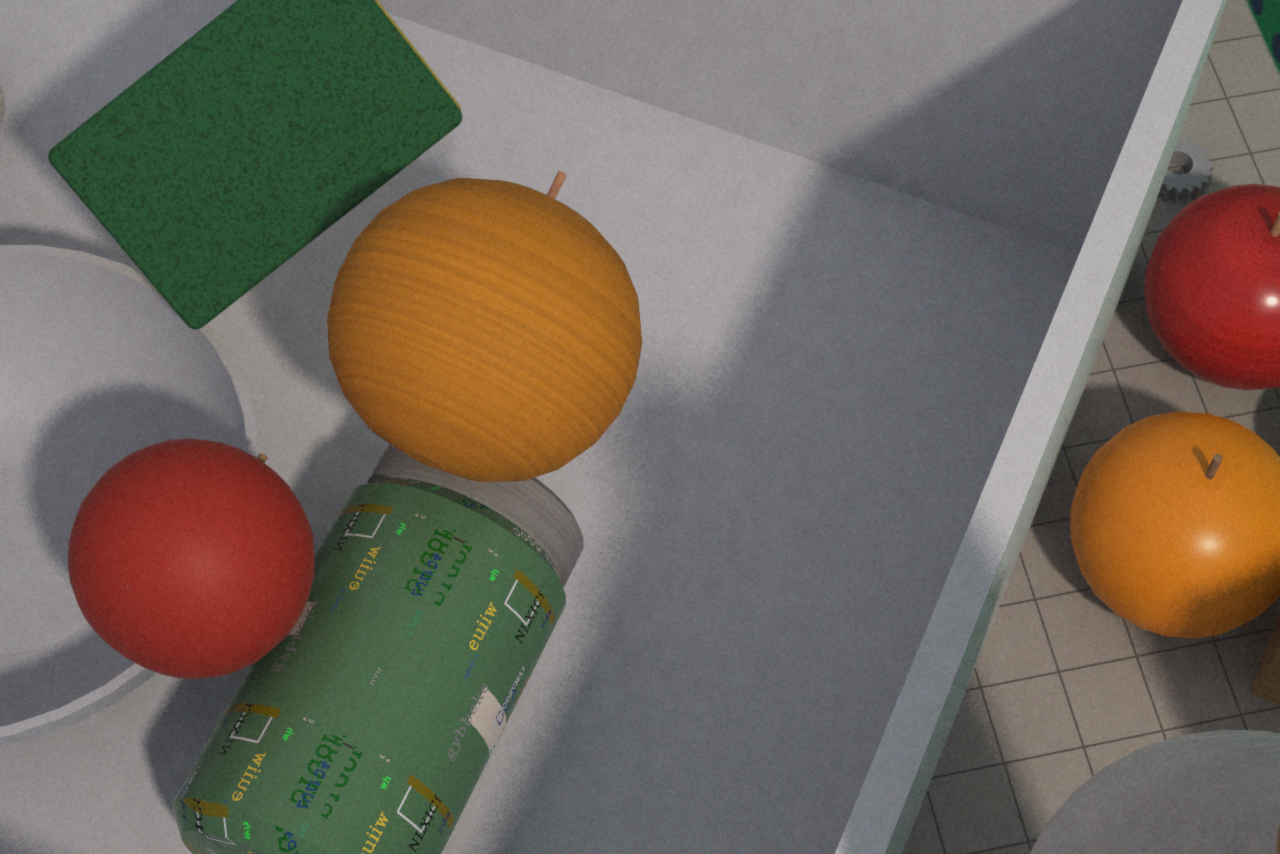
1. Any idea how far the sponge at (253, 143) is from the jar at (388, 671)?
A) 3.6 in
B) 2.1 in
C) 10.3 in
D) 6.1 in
D)
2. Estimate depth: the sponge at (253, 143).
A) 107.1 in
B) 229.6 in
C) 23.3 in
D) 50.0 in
C)
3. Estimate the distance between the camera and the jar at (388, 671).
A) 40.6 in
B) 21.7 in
B)
